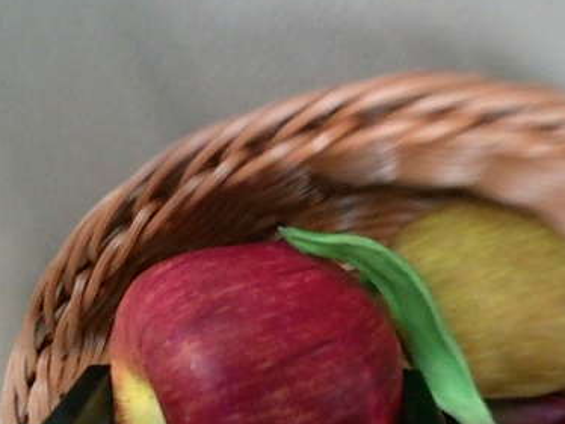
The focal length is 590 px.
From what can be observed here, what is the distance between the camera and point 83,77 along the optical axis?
0.21 m

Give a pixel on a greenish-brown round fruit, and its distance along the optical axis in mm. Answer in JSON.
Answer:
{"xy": [499, 290], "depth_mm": 157}

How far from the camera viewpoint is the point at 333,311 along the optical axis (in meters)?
0.13

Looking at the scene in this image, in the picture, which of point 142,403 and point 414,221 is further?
point 414,221

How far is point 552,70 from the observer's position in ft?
0.65

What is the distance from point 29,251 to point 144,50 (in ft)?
0.30

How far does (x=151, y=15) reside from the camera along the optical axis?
0.21m

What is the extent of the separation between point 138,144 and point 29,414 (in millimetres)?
97

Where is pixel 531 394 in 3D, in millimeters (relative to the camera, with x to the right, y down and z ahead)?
(71, 52, 168)

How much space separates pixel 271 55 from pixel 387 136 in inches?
3.19

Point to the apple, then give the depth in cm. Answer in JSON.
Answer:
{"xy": [257, 403], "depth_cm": 11.9}

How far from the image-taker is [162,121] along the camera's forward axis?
0.21 metres

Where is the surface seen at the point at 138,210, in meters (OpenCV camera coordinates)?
(-0.037, 0.000, 0.150)

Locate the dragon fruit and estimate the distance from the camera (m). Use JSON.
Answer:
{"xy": [407, 305], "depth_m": 0.153}

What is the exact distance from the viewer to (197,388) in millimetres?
120

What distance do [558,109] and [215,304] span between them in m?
0.09

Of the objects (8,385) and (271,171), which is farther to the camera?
(8,385)

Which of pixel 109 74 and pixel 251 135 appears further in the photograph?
pixel 109 74

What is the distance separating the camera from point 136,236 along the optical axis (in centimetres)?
15.1

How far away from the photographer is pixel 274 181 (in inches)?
6.09
